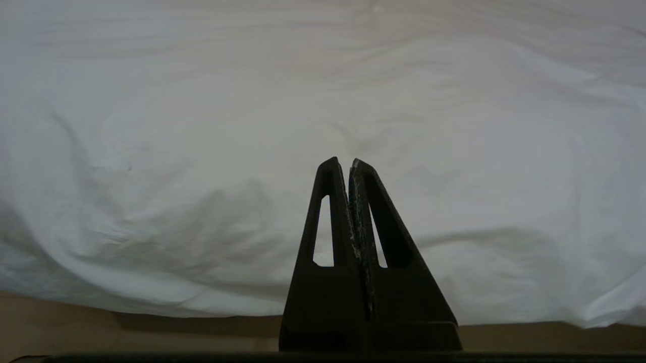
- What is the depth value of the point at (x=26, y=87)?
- About 362 millimetres.
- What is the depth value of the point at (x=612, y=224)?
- About 339 millimetres.
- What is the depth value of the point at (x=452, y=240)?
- About 331 millimetres.
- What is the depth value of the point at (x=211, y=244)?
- About 340 millimetres.
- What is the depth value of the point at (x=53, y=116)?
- About 350 millimetres.
